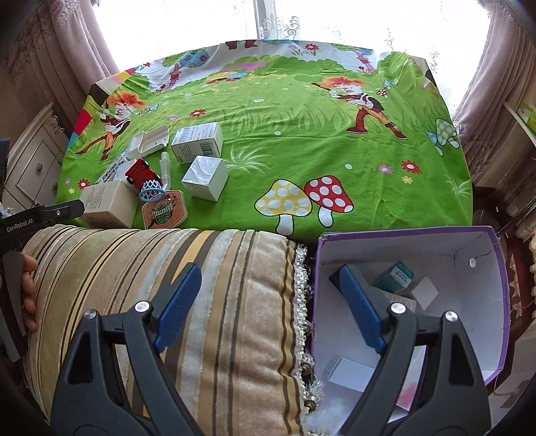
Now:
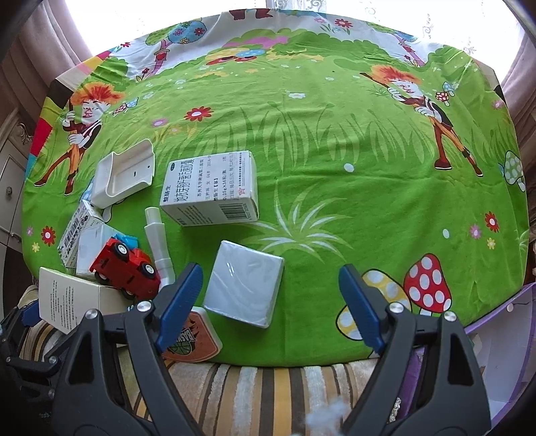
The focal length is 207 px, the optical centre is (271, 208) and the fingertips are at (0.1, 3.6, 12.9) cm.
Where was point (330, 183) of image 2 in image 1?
[264, 140]
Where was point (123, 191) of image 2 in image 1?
[148, 149]
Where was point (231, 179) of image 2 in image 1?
[206, 132]
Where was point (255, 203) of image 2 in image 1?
[216, 143]
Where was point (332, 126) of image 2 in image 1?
[274, 114]
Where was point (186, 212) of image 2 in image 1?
[183, 150]
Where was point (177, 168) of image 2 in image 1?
[181, 131]
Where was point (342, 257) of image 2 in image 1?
[263, 172]
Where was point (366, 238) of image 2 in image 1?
[280, 165]
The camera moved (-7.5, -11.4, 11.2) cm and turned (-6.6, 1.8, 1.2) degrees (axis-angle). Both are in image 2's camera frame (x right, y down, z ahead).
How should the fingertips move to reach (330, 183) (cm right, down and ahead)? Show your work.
In image 1: (264, 140)
Lens distortion: small
Without the rotation = (264, 140) rotated by (6.6, -1.8, -1.2) degrees = (255, 113)
Parallax in x = 255 − 330 = -75 px
Pixels from centre = 255 − 271 = -16 px
Depth = (focal length × move right − pixels from centre × move ahead) ÷ parallax = (207 × (-7.5) − (-16) × 11.2) ÷ (-75) = (-1552.5 − (-179.2)) ÷ (-75) = -1373.3 ÷ (-75) = 18.3 cm
Right of the camera ≈ 5.4 cm
Down from the camera ≈ -2.3 cm
From the fingertips = (right, down, depth) − fingertips = (5.4, -2.3, 18.3) − (0.1, 3.6, 12.9) = (5.3, -5.9, 5.4) cm
Would closing now pinch that exact spot? no
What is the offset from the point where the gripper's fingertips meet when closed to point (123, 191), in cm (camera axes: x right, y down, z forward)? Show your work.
In image 1: (148, 149)
Lens distortion: too large to triangulate
Depth ≈ 16.7 cm
Right of the camera ≈ -14.8 cm
Down from the camera ≈ -1.7 cm
From the fingertips = (right, down, depth) − fingertips = (-14.8, -1.7, 16.7) − (0.1, 3.6, 12.9) = (-14.9, -5.3, 3.8) cm
Would closing now pinch that exact spot? no
